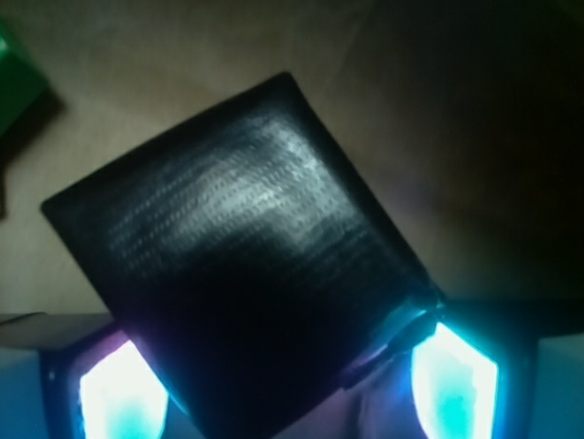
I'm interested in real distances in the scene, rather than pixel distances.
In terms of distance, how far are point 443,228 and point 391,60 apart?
1.28 inches

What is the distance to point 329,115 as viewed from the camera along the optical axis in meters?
0.058

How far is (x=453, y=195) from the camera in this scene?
59 millimetres

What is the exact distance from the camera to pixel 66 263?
0.056 meters

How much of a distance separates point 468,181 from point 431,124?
0.042 ft

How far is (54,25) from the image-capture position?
0.055 m

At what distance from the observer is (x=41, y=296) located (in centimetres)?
5.6

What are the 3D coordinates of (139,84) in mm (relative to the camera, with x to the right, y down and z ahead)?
(-28, -25, 56)

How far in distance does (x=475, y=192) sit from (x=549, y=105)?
0.023 m

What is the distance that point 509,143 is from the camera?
0.059 m

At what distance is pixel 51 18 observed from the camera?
55mm

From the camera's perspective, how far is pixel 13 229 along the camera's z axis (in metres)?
0.055

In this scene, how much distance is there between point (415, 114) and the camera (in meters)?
0.058

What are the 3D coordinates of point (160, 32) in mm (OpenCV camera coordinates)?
(-25, -35, 56)

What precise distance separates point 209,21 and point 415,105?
41 mm

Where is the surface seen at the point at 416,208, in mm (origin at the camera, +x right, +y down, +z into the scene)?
(23, -2, 59)
